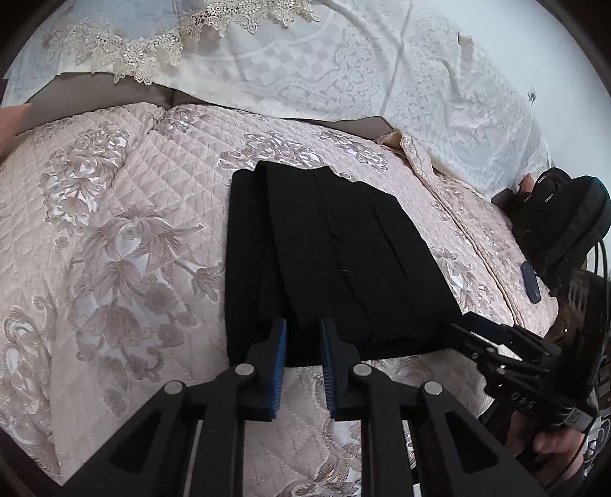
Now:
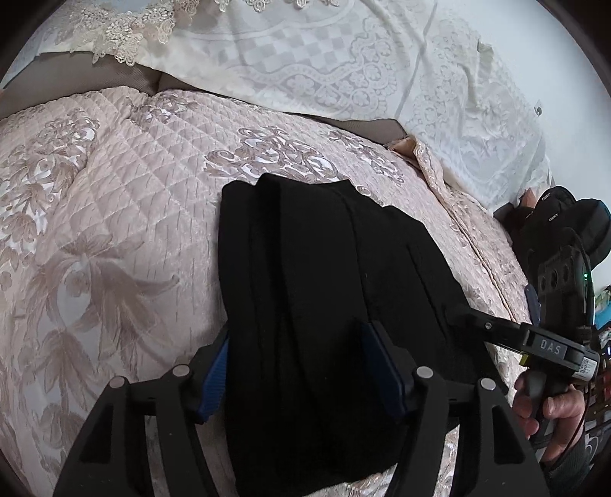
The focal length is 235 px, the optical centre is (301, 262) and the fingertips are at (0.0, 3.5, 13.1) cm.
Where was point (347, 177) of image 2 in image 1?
[330, 165]
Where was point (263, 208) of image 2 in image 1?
[258, 183]
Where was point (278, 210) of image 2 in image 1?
[267, 182]
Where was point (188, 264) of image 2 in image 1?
[209, 219]
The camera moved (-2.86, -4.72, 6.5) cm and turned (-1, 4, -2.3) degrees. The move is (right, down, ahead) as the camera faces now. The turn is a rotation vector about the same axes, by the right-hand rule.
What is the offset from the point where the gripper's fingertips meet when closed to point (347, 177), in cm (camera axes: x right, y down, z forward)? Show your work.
In image 1: (330, 165)
Lens distortion: small
Corrected for the turn = (330, 165) rotated by (1, -4, 2.3) degrees = (318, 162)
Parallax in x = 318 − 347 = -29 px
Pixels from centre = 318 − 301 = 17 px
Depth = (focal length × move right − pixels from centre × move ahead) / parallax = (235 × (-2.86) − 17 × 6.5) / (-29) = (-672.1 − 110.5) / (-29) = -782.6 / (-29) = 27.0 cm
Right of the camera ≈ 5.6 cm
Down from the camera ≈ -10.3 cm
From the fingertips = (right, down, depth) − fingertips = (5.6, -10.3, 27.0) − (0.0, 3.5, 13.1) = (5.6, -13.8, 13.9) cm
Would the fingertips close on that exact spot? no
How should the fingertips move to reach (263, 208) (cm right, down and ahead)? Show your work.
In image 1: (258, 183)
Lens distortion: too large to triangulate
Estimated depth ≈ 14.5 cm
Right of the camera = (x − centre x) × depth / focal length = (263 − 301) × 14.5 / 235 = -2.3 cm
Down from the camera = (y − centre y) × depth / focal length = (208 − 262) × 14.5 / 235 = -3.3 cm
From the fingertips = (right, down, depth) − fingertips = (-2.3, -3.3, 14.5) − (0.0, 3.5, 13.1) = (-2.3, -6.8, 1.4) cm
Would the fingertips close on that exact spot? no
